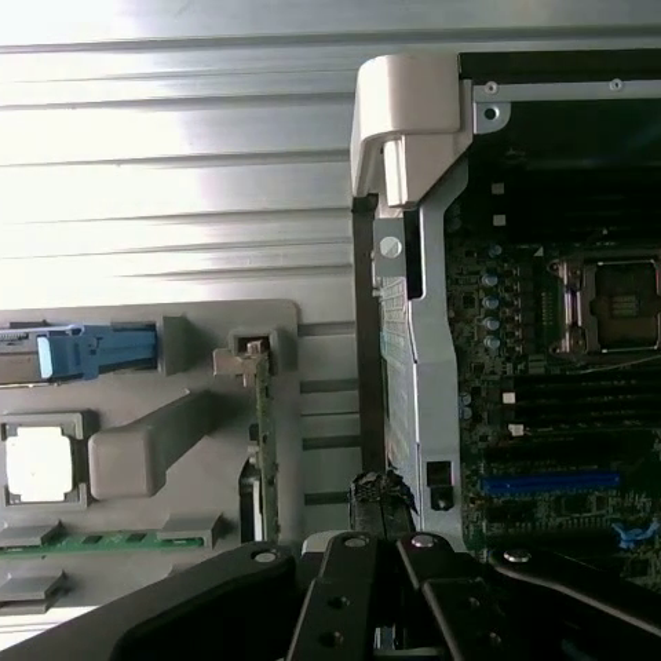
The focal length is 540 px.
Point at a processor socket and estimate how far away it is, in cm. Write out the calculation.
Pixel: (623, 295)
Edges: (622, 251), (622, 353)
Apparent size = 353 - 251 = 102 px
Real size: about 6.8 cm
Depth = focal length * real size / apparent size = 540 * 6.8 / 102 = 36.0 cm
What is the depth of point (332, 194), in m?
0.375
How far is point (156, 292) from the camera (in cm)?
37.5
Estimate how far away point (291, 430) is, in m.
0.377
